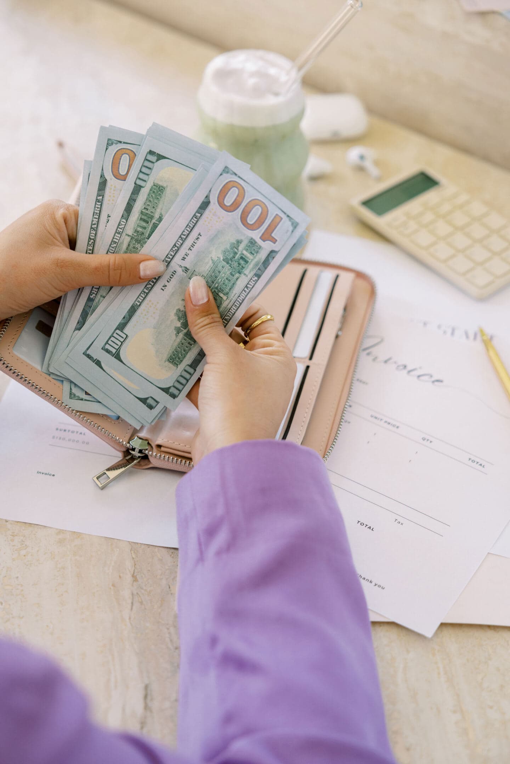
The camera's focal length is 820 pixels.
<question>Quick question, how long is the hundred dollar bill at column 89, row 233? Round it. Tell me briefly.</question>
<answer>I'd say 15 centimetres.</answer>
<question>To grasp the glass jar drink at column 256, row 116, what opening width is needed? Round it. Tell me briefly.</question>
<answer>Somewhere near 7 centimetres.</answer>
<question>Which one's further back, the glass jar drink at column 256, row 116 or the hundred dollar bill at column 89, row 233? Tell me briefly.</question>
<answer>The more distant is the glass jar drink.</answer>
<question>I'd like the real length of the glass jar drink at column 256, row 116, please. Round it. Tell me briefly.</question>
<answer>It's 11 centimetres long.</answer>
<question>What's the as-the-crow-flies distance from the hundred dollar bill at column 89, row 233 to the glass jar drink at column 256, row 116? Round it. Tell me briefly.</question>
<answer>approx 15 centimetres</answer>
